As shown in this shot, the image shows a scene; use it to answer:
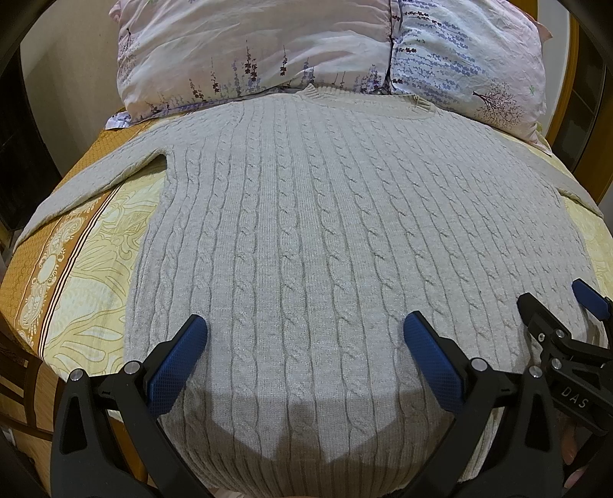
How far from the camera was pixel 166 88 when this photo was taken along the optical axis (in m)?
0.287

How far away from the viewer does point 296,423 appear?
82 millimetres

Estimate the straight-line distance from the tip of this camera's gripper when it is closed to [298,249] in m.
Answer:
0.035

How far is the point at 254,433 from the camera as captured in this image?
0.079 metres

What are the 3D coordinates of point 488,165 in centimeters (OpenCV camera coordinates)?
(22.1, -10.0, 20.9)

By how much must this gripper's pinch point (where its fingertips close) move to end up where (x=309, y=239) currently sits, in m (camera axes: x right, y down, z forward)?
(0.003, -0.040, 0.009)

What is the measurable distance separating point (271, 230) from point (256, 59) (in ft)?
1.056

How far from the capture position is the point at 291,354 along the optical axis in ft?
0.332

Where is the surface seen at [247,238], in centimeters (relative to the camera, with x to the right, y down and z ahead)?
(-3.5, -0.6, 14.0)

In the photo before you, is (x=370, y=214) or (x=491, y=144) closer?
(x=370, y=214)

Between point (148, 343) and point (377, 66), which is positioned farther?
point (377, 66)

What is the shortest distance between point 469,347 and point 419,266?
5.7 cm

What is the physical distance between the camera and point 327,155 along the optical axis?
0.655 feet

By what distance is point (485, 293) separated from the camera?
114 mm

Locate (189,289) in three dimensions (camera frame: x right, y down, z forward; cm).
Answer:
(-6.5, 2.3, 11.9)

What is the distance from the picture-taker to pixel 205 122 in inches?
10.47

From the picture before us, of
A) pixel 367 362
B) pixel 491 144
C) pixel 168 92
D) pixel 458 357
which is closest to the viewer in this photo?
pixel 458 357

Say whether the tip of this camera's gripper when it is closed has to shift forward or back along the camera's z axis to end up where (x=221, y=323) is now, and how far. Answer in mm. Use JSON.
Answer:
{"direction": "back", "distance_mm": 21}

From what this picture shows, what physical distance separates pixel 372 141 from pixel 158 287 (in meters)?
0.230

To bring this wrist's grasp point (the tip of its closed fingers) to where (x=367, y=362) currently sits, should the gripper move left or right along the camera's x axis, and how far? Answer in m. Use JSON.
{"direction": "right", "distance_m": 0.029}

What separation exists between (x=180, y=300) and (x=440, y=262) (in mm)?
154

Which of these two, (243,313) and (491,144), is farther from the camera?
(491,144)

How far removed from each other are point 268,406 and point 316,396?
22mm

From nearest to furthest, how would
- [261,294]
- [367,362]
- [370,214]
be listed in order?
1. [367,362]
2. [261,294]
3. [370,214]

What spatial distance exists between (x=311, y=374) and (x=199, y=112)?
360mm

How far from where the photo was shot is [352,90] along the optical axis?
32.7 cm

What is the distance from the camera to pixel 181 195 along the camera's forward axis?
166 mm
